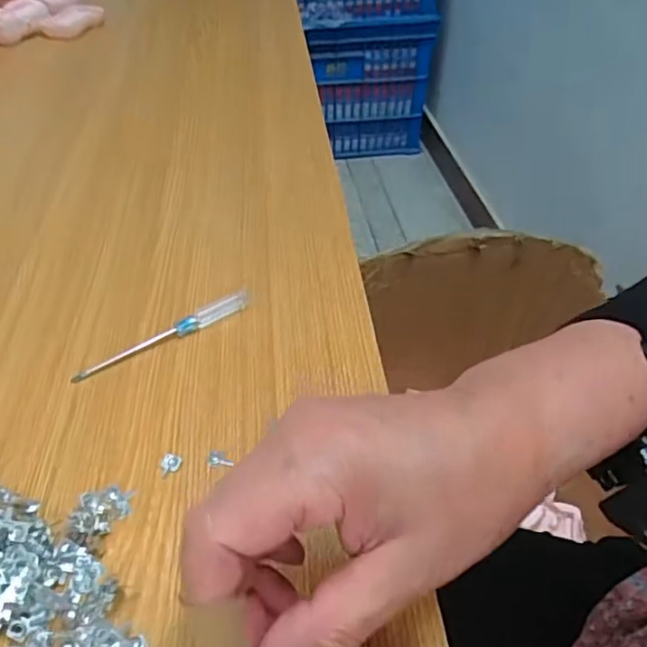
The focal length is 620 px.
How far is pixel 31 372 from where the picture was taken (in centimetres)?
37.4

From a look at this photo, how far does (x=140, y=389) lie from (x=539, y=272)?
85.8 centimetres

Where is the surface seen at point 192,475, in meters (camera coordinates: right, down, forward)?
(-0.068, 0.080, 0.314)

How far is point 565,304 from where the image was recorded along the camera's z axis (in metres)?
1.102

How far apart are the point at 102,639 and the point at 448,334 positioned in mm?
938

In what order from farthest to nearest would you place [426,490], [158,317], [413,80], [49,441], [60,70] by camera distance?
[413,80] > [60,70] > [158,317] > [49,441] > [426,490]

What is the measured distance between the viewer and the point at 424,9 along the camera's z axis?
174.3 centimetres

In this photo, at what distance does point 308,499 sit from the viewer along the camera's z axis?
18.0cm

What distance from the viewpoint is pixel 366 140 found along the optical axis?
2.091 metres

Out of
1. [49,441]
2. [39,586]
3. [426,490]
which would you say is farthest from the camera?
[49,441]

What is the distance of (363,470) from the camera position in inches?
7.35

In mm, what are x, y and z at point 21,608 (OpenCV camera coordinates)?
(-128, 121, 250)

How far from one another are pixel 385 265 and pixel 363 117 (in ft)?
3.808

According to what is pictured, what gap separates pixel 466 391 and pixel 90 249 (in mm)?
338

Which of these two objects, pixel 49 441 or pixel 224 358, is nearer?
pixel 49 441

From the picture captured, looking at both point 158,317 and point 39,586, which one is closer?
point 39,586

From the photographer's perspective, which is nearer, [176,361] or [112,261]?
[176,361]

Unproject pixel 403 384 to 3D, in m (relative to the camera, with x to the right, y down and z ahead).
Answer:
(0.148, 0.115, 1.141)

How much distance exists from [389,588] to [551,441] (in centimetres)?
7.7

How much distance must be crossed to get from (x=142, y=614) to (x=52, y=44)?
830 mm

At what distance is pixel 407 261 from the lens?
1.017 meters

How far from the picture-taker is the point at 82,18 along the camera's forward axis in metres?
0.877

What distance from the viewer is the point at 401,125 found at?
2.065 metres
